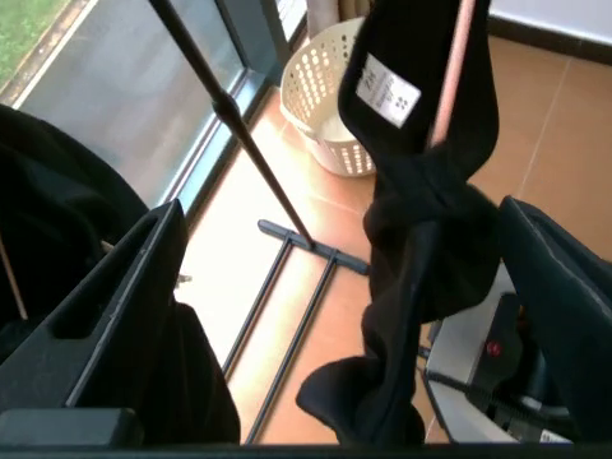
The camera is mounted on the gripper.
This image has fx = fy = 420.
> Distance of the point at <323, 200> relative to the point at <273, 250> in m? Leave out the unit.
0.24
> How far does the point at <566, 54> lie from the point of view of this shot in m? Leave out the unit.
1.39
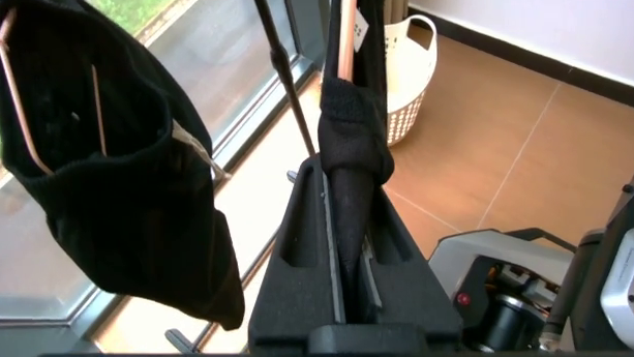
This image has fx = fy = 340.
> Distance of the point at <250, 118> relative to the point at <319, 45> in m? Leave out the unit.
0.44
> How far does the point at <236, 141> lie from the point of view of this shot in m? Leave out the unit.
1.48
